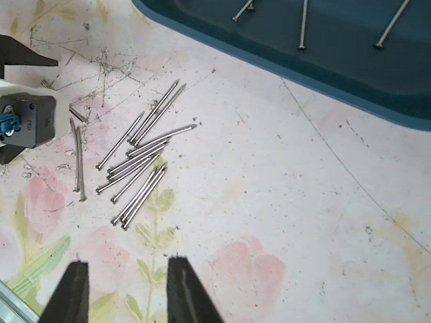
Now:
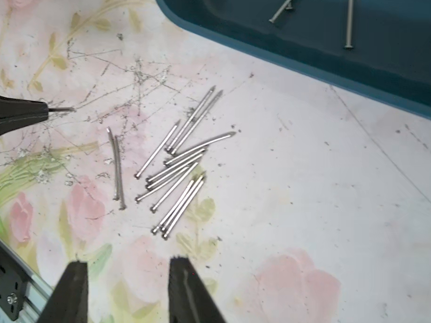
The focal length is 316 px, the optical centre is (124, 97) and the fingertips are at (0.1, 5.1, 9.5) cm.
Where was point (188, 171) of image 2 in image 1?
[150, 162]
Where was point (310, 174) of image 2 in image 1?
[263, 164]
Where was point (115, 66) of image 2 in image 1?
[80, 56]
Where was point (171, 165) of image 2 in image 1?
[133, 156]
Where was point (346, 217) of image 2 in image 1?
[293, 205]
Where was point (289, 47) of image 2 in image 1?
[249, 44]
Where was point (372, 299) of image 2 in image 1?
[312, 279]
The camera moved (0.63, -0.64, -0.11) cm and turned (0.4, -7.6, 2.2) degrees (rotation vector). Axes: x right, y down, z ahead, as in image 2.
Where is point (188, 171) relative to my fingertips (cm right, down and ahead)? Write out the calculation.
Same point in image 1: (150, 162)
Lens distortion: small
With the camera's turn undone = (150, 162) rotated by (-0.4, 7.6, -2.2) degrees = (196, 164)
Shift in x = 196 - 188 = 8 px, too small to triangulate
Depth by eye ~ 29.4 cm
Right of the camera ~ 6.0 cm
Down from the camera ~ 6.4 cm
Offset = (right, down, depth) - fingertips = (6.0, 6.4, 29.4) - (0.1, 5.1, 9.5) = (5.9, 1.3, 19.9) cm
Is that point where the fingertips would close? no
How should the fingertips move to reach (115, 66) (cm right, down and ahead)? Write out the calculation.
Same point in image 1: (80, 56)
Lens distortion: small
With the camera's turn undone = (80, 56) rotated by (-0.4, 7.6, -2.2) degrees = (121, 60)
Shift in x = 121 - 115 = 6 px, too small to triangulate
Depth by eye ~ 34.4 cm
Right of the camera ~ -1.0 cm
Down from the camera ~ -3.2 cm
Offset = (right, down, depth) - fingertips = (-1.0, -3.2, 34.4) - (0.1, 5.1, 9.5) = (-1.1, -8.3, 24.9) cm
Is that point where the fingertips would close? no
